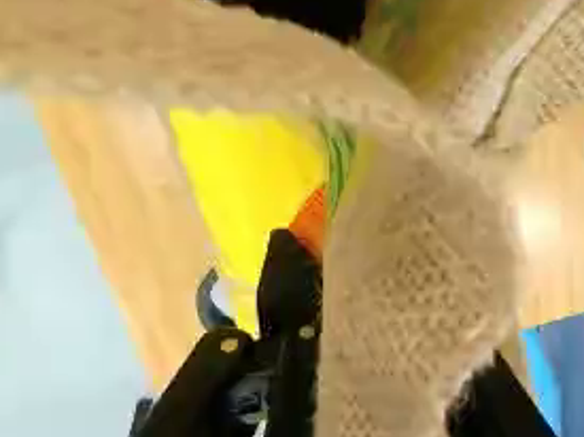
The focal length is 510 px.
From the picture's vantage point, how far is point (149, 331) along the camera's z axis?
1.492 ft

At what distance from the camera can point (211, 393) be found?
0.122 meters

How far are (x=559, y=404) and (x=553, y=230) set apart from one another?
0.946 meters

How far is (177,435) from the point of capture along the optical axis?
0.114 m

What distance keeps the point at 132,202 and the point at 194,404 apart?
296mm

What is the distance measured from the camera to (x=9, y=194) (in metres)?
1.129

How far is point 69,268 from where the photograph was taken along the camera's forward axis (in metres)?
1.228

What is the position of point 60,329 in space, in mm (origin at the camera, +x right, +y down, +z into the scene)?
(-534, 248, 1309)

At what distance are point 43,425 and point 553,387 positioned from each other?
1.242 meters

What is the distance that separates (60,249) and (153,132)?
935 millimetres

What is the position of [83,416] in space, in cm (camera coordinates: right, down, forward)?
(-51.7, 48.5, 144.7)

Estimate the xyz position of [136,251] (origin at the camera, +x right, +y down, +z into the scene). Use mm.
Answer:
(-118, 22, 415)

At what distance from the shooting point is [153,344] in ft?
1.514

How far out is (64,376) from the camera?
1378 millimetres

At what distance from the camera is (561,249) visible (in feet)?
1.462

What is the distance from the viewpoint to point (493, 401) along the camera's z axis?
114 mm
